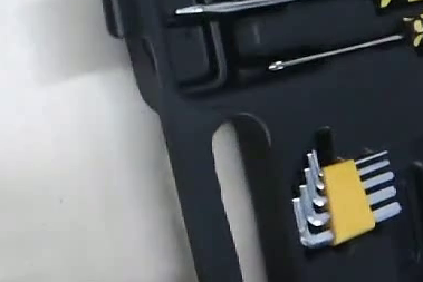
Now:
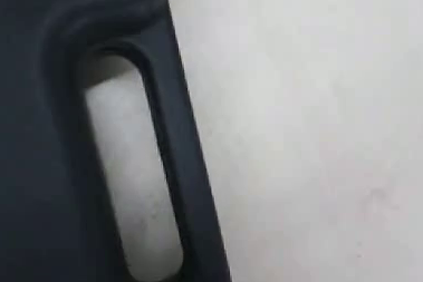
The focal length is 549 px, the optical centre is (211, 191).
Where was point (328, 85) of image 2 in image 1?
out of view
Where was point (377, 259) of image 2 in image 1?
out of view
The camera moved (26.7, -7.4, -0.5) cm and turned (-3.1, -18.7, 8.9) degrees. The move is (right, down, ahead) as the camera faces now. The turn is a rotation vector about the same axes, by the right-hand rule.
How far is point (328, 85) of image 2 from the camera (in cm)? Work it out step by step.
Same point in image 1: out of view, so can't triangulate
Depth by eye ≈ 26.0 cm
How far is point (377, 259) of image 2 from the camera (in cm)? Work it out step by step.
Same point in image 1: out of view, so can't triangulate
Depth by eye ≈ 27.4 cm
